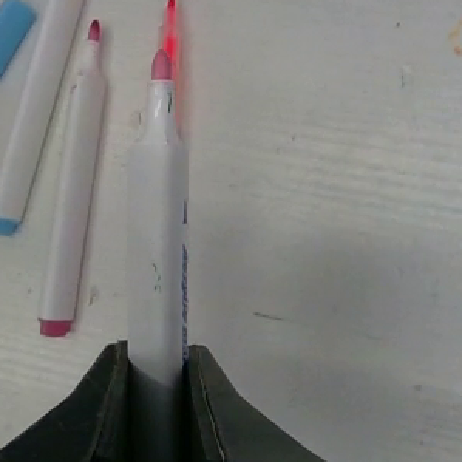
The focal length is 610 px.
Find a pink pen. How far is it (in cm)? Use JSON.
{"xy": [71, 187], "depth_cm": 21.3}
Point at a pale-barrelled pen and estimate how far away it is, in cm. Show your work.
Position in the image: (156, 249)
Opposite edges: (127, 314), (185, 314)
Size in pixels = 185 - 127 = 58 px
Actual size ~ 1.2 cm
Depth = focal length * actual size / size in pixels = 610 * 1.2 / 58 = 12.6 cm
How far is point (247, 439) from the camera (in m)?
0.087
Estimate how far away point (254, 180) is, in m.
0.204
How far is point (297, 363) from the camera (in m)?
0.203
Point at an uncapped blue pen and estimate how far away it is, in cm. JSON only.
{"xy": [31, 93], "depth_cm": 21.5}
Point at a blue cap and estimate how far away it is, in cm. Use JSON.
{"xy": [0, 37], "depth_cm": 22.0}
